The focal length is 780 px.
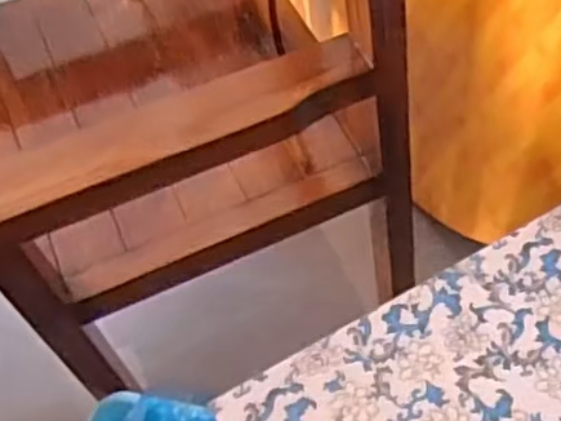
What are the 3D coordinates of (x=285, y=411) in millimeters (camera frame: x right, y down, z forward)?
(6, 190, 753)

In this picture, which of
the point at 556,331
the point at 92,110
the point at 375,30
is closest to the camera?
the point at 556,331

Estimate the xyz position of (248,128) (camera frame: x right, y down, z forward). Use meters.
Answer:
(-0.033, -0.090, 0.884)

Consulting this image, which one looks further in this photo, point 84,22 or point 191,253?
point 84,22

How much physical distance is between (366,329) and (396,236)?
1.226 feet

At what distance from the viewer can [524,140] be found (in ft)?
3.447

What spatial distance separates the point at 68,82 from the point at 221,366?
0.554 m

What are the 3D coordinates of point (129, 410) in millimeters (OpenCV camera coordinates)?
(-198, 269, 1114)

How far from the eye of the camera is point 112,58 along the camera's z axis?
1320 millimetres

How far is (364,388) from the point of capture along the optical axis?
0.754m

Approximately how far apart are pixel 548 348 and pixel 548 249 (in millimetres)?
117

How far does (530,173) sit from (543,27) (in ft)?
0.744

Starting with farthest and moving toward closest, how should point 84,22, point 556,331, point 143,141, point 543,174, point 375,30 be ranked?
1. point 84,22
2. point 543,174
3. point 143,141
4. point 375,30
5. point 556,331

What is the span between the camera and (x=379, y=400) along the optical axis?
74.4 centimetres

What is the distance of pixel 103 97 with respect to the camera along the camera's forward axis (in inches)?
49.39

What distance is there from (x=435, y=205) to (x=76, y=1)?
2.312 ft

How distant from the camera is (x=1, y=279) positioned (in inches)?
35.70

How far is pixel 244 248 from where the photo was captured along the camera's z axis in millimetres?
1122

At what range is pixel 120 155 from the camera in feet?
2.980

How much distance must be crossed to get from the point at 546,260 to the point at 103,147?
0.506 meters

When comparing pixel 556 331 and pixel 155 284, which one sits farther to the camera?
pixel 155 284

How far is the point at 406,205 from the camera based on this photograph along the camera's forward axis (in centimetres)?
109.8

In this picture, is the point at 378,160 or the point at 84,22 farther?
the point at 84,22
